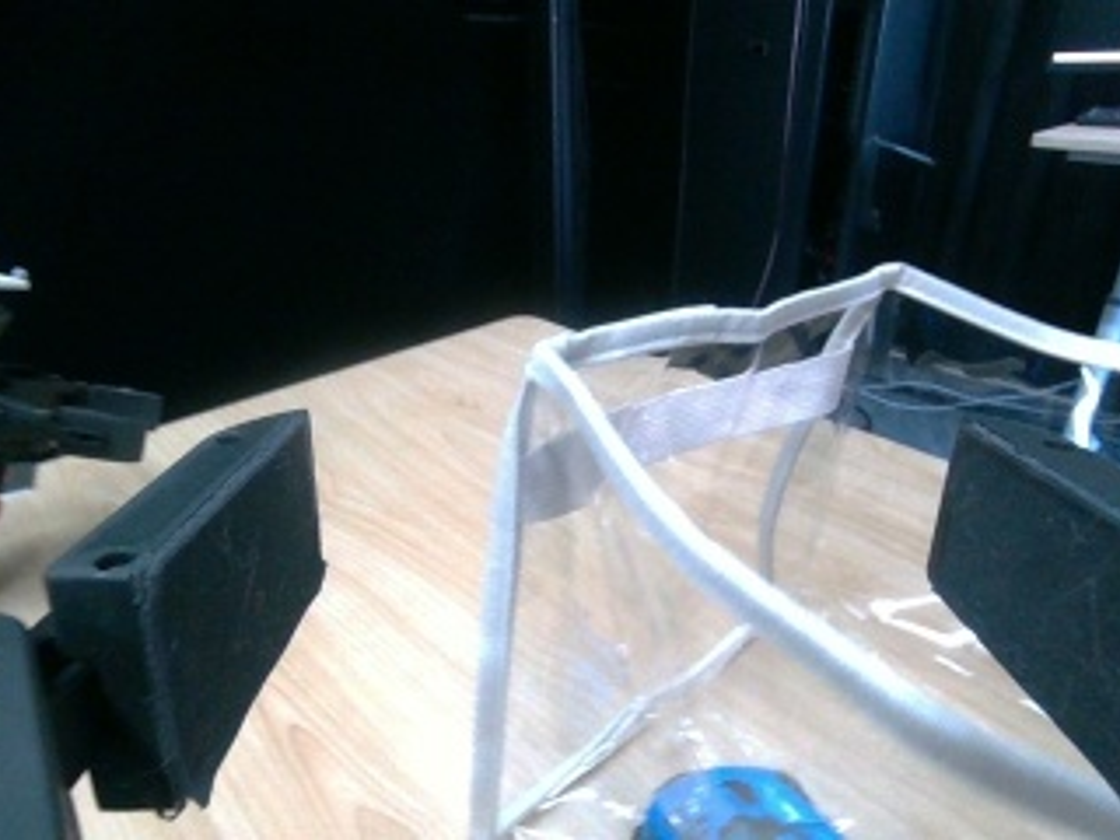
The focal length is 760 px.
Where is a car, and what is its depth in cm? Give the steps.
Location: (726, 806)
Opposite edges: (649, 803), (813, 803)
Span in pixels = 813 - 649 = 164 px
Physical span: about 6.3 cm
Depth = focal length * physical span / span in pixels = 760 * 6.3 / 164 = 29.2 cm
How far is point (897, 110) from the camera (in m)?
1.70
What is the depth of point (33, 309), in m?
1.12
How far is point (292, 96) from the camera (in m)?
1.27
